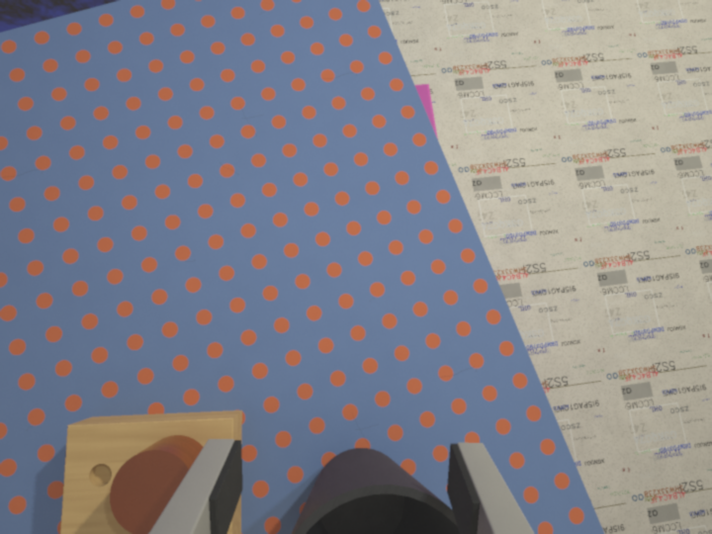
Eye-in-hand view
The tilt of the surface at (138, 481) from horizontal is 0 deg.
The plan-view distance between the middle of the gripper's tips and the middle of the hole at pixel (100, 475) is 4.7 inches.
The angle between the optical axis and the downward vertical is 10 deg.
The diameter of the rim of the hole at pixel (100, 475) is 0.4 inches.
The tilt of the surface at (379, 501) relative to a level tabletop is 0 deg.
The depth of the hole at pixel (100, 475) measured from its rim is 0.2 inches.
